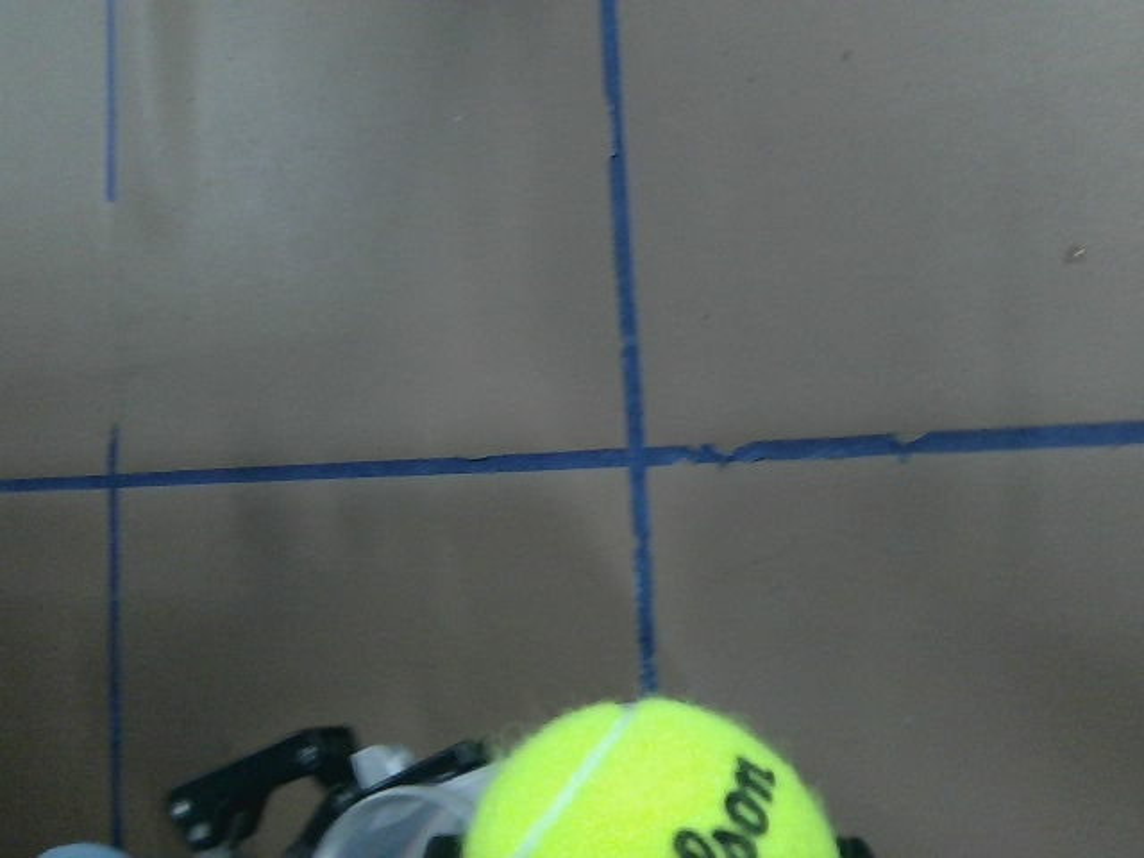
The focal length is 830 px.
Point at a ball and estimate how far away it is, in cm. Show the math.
Location: (656, 776)
Edges: (496, 777), (798, 777)
Size in pixels = 798 - 496 = 302 px
Physical size: about 5.0 cm
Depth = focal length * physical size / size in pixels = 830 * 5.0 / 302 = 13.7 cm
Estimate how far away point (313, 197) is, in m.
0.526
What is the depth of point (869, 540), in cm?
38.0
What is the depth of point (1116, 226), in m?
0.346
